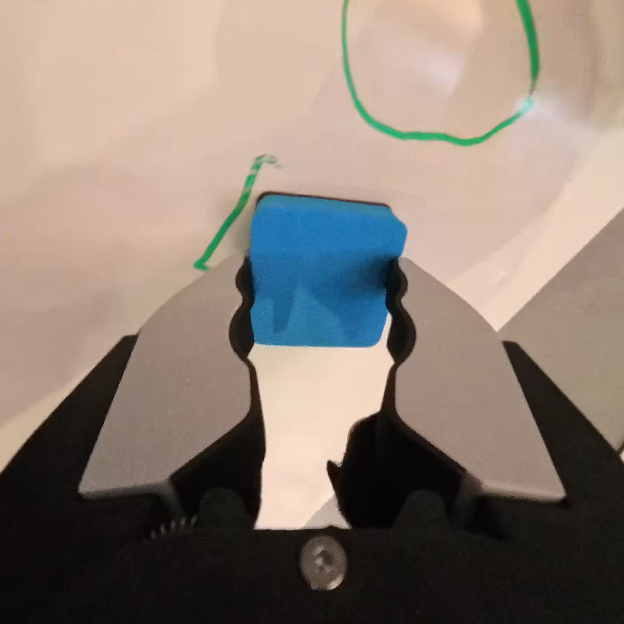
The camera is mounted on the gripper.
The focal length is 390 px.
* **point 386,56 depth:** 116mm.
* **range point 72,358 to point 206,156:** 100mm.
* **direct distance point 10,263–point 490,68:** 175mm.
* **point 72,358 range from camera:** 165mm.
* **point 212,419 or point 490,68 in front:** Point 212,419.
